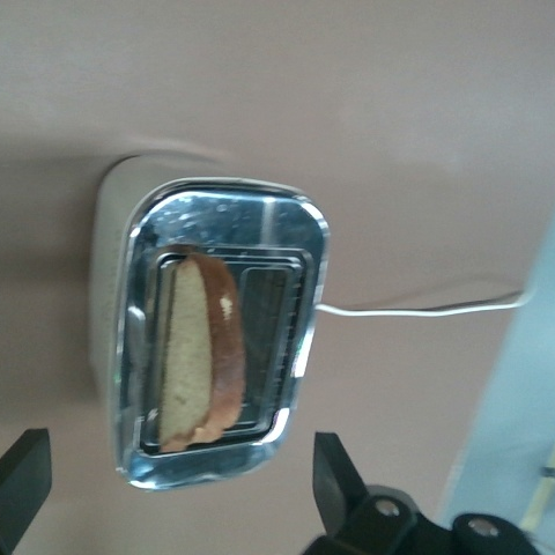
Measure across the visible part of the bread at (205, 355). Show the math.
Physical size ≈ 10.7 cm
Edges: (198, 441), (214, 258)
Apparent size = √((214 - 198)² + (441 - 258)²) = 184 px
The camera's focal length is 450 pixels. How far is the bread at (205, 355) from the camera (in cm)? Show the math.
Depth = focal length × physical size / apparent size = 450 × 10.7 / 184 = 26.2 cm
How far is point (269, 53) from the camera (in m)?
0.455
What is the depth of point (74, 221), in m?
0.442
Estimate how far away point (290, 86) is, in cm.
47.4
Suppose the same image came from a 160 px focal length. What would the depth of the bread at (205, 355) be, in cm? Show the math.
Depth = focal length × physical size / apparent size = 160 × 10.7 / 184 = 9.3 cm
